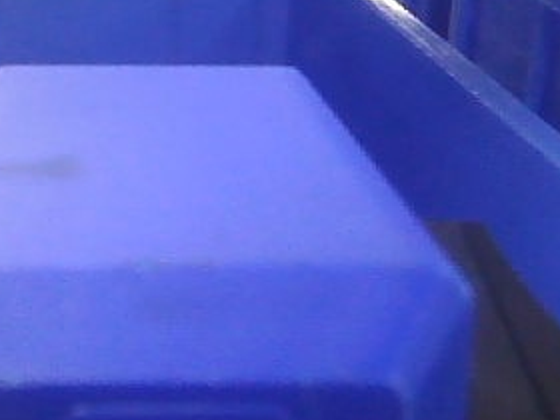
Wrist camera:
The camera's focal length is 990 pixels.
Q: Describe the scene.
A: A large, smooth, box-like object with a pale top and bevelled edges fills the left and centre of the view. Behind it and to the right is a deep blue wall with a bright top edge, and a dark surface shows at the lower right. The image is slightly blurry.
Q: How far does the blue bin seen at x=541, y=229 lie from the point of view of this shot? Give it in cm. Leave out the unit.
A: 47.7
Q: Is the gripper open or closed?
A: Can't tell; no gripper is visible.
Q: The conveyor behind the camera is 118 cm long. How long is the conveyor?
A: 118 cm
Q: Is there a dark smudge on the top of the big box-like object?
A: Yes, there is a dark smudge on its top at the left.
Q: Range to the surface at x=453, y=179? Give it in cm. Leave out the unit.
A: 56.5
